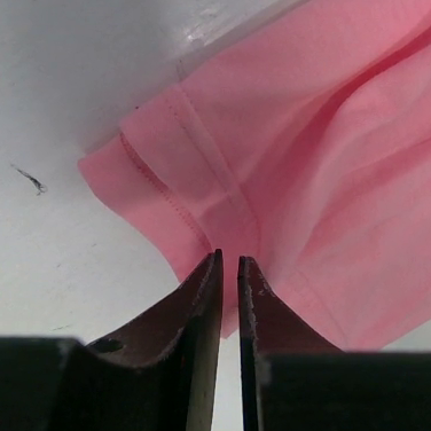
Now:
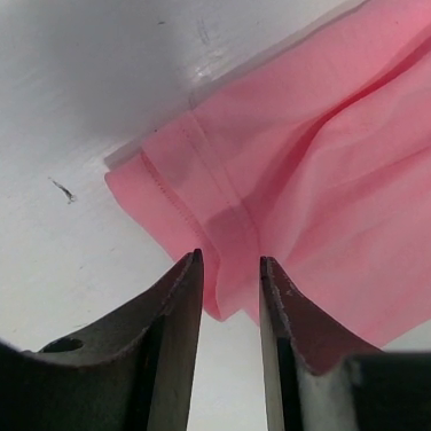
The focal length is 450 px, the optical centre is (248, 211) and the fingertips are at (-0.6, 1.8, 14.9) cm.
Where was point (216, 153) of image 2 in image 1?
[211, 134]
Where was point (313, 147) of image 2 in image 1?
[327, 125]
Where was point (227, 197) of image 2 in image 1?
[224, 186]
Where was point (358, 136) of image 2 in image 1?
[379, 112]
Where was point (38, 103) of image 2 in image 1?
out of view
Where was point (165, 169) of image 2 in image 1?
[150, 153]
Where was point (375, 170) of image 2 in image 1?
[399, 151]
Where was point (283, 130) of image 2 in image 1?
[291, 105]
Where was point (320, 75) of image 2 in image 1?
[336, 37]
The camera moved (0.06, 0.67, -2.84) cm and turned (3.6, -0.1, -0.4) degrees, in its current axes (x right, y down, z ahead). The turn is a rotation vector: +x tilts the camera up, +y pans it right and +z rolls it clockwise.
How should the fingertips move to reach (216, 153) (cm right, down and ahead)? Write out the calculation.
In image 1: (211, 134)
Lens distortion: small, but the parallax is too slight for a reliable depth
Depth by eye ~ 18.6 cm
Right of the camera = (x - centre x) * depth / focal length = (216 - 248) * 18.6 / 450 = -1.3 cm
Down from the camera = (y - centre y) * depth / focal length = (153 - 211) * 18.6 / 450 = -2.4 cm
From the fingertips = (right, down, depth) - fingertips = (-1.3, -2.4, 18.6) - (-0.6, 1.8, 14.9) = (-0.7, -4.2, 3.7) cm
Between the fingers? no
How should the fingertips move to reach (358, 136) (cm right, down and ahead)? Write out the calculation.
In image 1: (379, 112)
Lens distortion: small
Without the rotation = (379, 112) rotated by (-3.6, 0.1, 0.4) degrees = (379, 142)
Parallax in x = 379 - 358 = 21 px
Pixels from centre = 379 - 248 = 131 px
Depth = (focal length * move right - pixels from centre * move ahead) / parallax = (450 * 0.06 - 131 * (-2.84)) / 21 = (27 - (-372.04)) / 21 = 399.04 / 21 = 19.0 cm
Right of the camera = (x - centre x) * depth / focal length = (358 - 248) * 19.0 / 450 = 4.6 cm
Down from the camera = (y - centre y) * depth / focal length = (136 - 211) * 19.0 / 450 = -3.2 cm
From the fingertips = (right, down, depth) - fingertips = (4.6, -3.2, 19.0) - (-0.6, 1.8, 14.9) = (5.2, -5.0, 4.1) cm
Between the fingers? no
